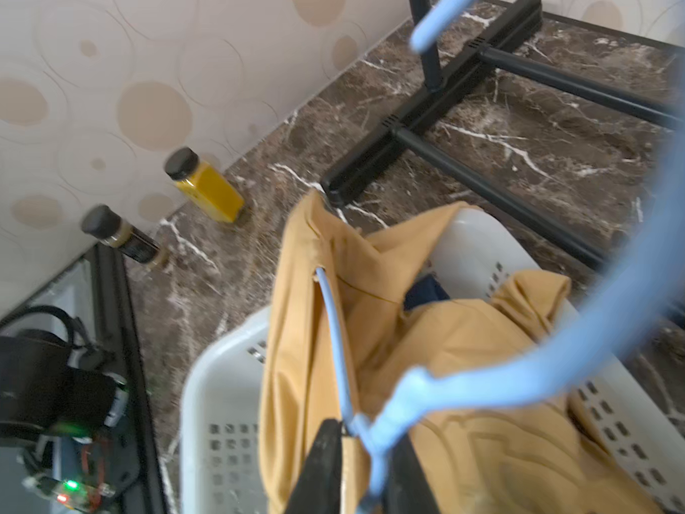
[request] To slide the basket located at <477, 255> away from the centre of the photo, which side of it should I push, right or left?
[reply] Left
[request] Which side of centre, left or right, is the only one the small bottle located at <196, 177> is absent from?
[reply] Right
